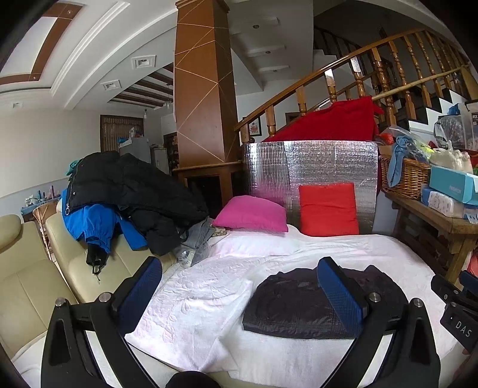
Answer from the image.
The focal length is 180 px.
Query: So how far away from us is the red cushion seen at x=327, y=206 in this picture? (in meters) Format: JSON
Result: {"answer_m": 1.083}
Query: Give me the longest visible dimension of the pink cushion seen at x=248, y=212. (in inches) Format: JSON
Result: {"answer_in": 14.1}
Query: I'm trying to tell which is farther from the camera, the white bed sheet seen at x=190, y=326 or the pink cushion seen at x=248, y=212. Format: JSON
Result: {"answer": "pink cushion"}
